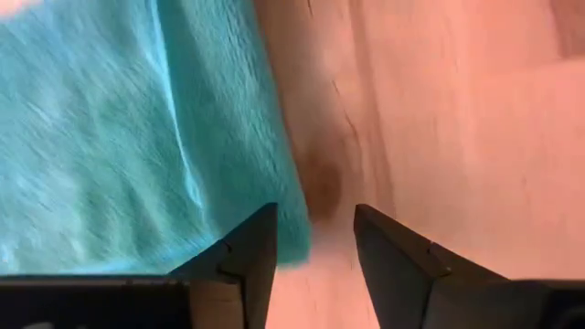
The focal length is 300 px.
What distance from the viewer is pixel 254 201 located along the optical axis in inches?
5.04

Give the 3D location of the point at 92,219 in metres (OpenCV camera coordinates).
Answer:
(-0.101, 0.026, 0.147)

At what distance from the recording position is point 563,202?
0.115m

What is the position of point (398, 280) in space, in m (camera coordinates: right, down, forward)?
(0.026, 0.028, 0.073)

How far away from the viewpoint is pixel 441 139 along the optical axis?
121 mm

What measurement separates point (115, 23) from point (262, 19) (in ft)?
0.219

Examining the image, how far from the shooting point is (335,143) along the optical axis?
129 millimetres

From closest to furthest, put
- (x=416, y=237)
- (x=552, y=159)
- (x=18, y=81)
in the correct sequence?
(x=416, y=237), (x=552, y=159), (x=18, y=81)

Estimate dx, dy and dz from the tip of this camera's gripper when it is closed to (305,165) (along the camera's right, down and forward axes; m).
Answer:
(-0.005, -0.020, 0.022)

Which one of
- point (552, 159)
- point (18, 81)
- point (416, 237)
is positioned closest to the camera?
point (416, 237)

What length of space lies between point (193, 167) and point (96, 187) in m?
0.057

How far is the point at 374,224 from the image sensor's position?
0.284ft

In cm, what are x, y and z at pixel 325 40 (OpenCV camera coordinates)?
(1.3, -5.4, 12.6)

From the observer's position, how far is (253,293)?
0.066 metres

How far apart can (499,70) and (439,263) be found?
92 mm

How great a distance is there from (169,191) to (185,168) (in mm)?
14

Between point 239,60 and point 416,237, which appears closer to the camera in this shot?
point 416,237

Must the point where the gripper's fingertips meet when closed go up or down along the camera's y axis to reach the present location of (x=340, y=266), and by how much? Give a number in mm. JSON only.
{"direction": "down", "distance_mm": 25}

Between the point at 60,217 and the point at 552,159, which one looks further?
the point at 60,217

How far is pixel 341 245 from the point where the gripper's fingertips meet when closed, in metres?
0.029

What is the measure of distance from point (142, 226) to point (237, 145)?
0.208ft

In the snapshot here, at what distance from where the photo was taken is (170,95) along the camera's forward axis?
131mm

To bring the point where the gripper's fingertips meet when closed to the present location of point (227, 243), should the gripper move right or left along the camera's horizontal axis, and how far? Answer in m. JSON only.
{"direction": "left", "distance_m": 0.027}

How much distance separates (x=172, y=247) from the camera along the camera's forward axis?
0.138 metres

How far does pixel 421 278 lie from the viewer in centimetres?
6.3

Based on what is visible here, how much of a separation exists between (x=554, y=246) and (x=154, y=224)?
17.2 centimetres
